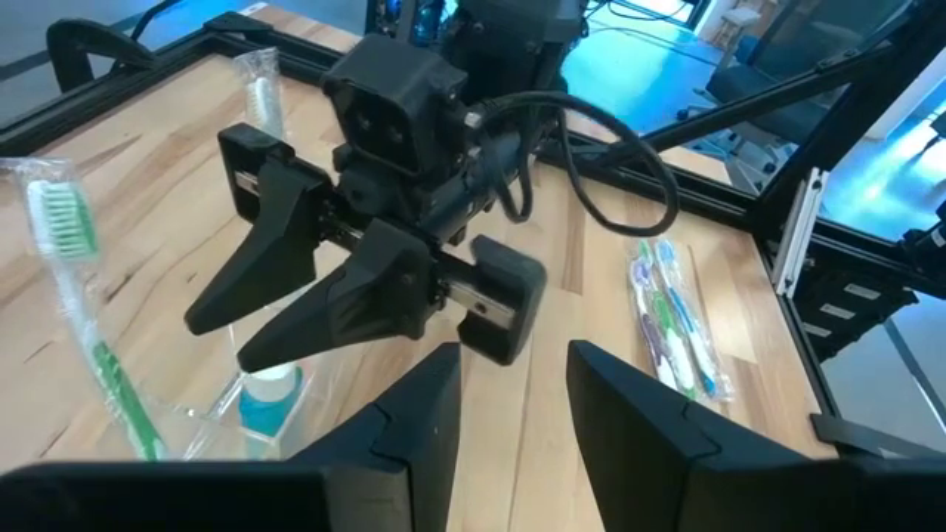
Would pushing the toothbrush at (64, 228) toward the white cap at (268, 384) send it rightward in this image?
Yes

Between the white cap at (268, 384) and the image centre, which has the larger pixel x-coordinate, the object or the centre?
The centre

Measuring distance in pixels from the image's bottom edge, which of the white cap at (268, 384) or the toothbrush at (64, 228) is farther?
The toothbrush

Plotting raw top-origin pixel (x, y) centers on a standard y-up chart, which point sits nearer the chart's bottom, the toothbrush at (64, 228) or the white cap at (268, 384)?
The toothbrush

